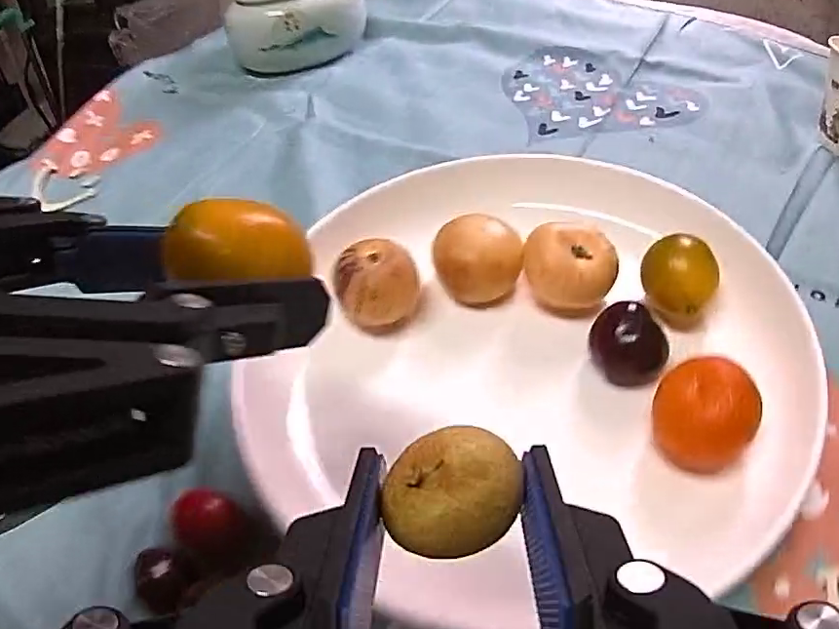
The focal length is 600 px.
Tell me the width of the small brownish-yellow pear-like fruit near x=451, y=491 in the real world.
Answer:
2.5 centimetres.
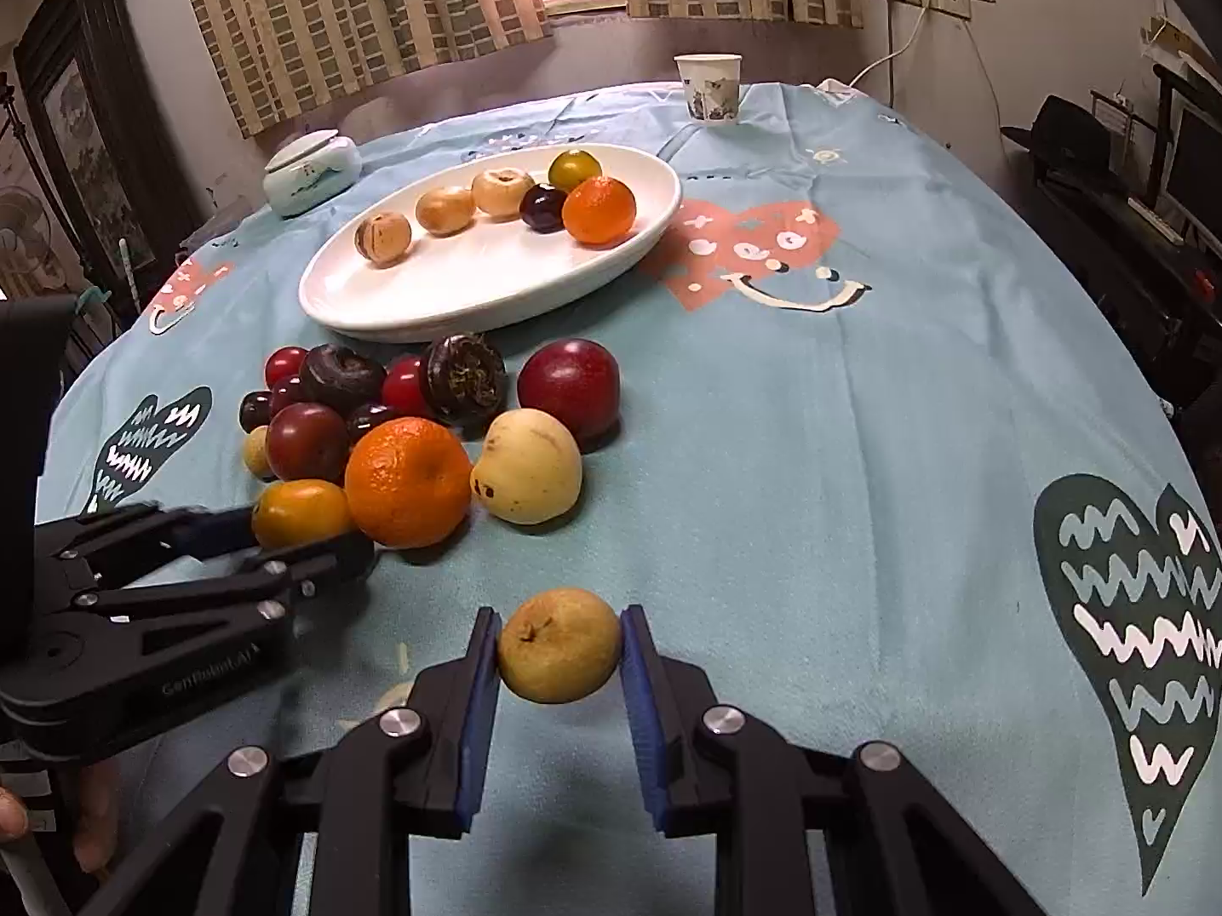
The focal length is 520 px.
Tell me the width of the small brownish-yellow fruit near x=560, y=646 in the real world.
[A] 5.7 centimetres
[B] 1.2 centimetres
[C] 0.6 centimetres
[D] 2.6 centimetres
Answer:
[D]
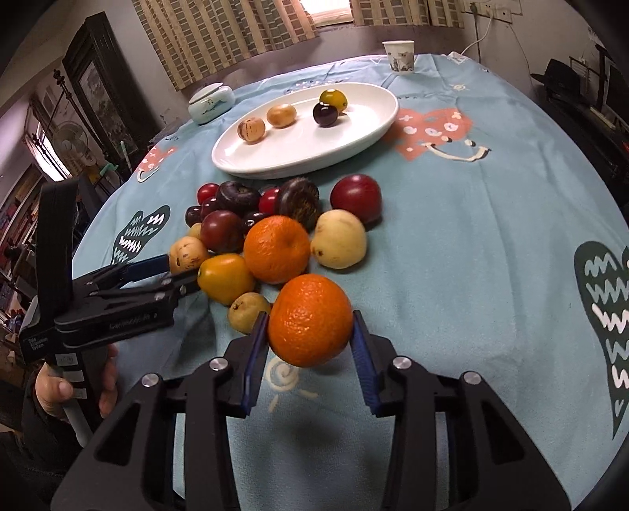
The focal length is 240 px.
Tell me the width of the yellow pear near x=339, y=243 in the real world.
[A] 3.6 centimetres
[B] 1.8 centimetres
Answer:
[A]
